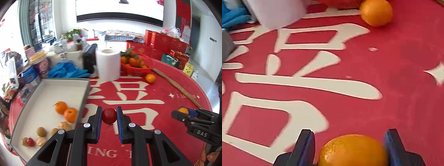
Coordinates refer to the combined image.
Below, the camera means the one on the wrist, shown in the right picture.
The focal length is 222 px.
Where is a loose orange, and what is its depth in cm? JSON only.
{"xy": [376, 12], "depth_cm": 22.7}
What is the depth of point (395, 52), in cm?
21.6
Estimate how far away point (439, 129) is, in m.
0.153
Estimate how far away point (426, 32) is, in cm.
22.3
